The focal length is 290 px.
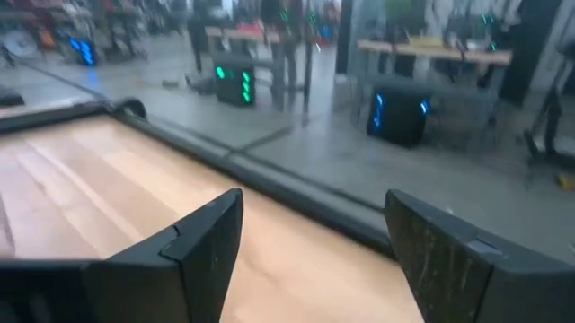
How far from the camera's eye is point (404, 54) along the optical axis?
2.642 meters

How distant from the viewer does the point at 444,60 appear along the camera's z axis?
242.8 cm

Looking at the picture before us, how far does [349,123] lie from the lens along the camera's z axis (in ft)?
10.225

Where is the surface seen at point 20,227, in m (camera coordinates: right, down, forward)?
(-0.301, 0.073, 0.325)

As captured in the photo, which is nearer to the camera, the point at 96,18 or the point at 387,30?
the point at 387,30

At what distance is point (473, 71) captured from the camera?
2.210 m

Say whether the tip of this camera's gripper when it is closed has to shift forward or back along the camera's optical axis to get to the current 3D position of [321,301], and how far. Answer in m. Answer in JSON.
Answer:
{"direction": "forward", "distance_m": 0.139}

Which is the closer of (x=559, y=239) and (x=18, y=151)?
(x=18, y=151)

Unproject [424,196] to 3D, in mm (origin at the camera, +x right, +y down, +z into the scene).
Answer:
(898, 225, 1905)

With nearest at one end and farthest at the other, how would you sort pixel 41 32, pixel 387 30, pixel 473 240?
pixel 473 240
pixel 387 30
pixel 41 32

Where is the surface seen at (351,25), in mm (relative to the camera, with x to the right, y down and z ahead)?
(889, -1904, 4026)

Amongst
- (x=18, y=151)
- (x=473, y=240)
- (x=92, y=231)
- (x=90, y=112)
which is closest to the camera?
(x=473, y=240)

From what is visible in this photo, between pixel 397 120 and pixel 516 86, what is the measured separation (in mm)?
1286

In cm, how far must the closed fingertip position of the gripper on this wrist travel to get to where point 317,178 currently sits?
199.0

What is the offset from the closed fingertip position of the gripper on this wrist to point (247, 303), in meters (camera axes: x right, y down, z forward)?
(-0.044, 0.101, 0.136)

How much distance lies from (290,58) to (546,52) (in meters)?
2.432

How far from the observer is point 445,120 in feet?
10.042

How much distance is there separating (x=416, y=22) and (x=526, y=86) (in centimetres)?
121.2

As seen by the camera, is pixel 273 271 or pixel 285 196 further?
pixel 285 196

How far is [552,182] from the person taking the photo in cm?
213.9

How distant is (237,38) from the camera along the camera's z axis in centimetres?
362.7

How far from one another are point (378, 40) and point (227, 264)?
3.095m

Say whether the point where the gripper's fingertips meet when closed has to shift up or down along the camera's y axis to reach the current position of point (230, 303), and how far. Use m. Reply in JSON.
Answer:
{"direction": "down", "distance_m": 0.101}

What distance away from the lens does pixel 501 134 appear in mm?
2958

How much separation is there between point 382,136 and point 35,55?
5.587 m

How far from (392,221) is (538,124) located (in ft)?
11.412

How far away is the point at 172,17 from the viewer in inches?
184.66
